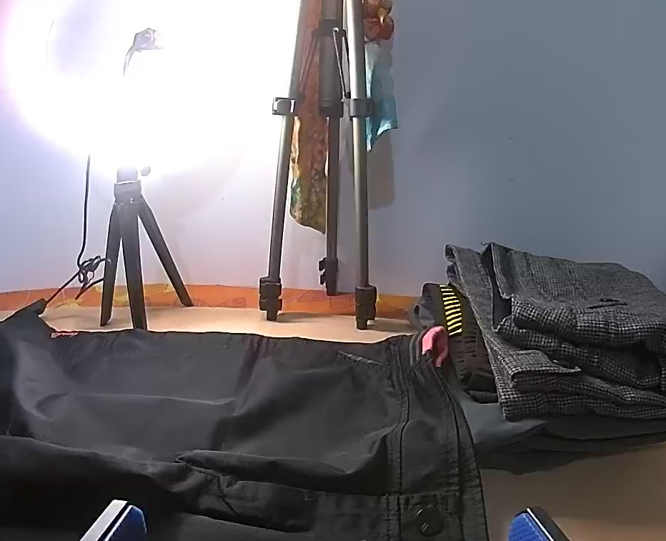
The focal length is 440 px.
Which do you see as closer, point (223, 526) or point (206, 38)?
point (223, 526)

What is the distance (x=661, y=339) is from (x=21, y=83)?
2.598 feet

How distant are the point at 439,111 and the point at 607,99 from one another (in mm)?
236

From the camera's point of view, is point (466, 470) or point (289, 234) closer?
point (466, 470)

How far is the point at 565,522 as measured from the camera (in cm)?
24.7

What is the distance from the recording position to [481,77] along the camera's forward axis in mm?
496

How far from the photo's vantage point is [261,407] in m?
0.346

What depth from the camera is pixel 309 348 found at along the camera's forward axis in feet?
1.449

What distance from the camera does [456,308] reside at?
15.82 inches

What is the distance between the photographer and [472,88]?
504mm

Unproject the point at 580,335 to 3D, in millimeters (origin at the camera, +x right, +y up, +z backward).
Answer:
(170, -36, -267)

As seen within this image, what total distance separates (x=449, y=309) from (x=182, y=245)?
38.5 cm

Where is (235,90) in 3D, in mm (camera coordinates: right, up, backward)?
(-122, 240, -532)

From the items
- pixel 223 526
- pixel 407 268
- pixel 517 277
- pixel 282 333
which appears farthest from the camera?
pixel 407 268

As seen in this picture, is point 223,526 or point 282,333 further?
point 282,333

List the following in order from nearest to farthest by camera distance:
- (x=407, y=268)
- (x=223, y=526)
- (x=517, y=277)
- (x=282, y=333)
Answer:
1. (x=223, y=526)
2. (x=517, y=277)
3. (x=282, y=333)
4. (x=407, y=268)

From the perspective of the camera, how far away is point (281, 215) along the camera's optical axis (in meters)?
0.502

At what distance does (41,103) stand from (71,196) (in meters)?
0.154

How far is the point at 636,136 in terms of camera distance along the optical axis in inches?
19.17

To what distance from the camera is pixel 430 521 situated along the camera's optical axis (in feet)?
0.776

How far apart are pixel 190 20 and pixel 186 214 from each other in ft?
0.905

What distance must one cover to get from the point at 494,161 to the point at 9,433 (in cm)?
60.9

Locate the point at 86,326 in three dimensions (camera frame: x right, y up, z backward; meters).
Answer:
(-0.319, -0.059, -0.507)
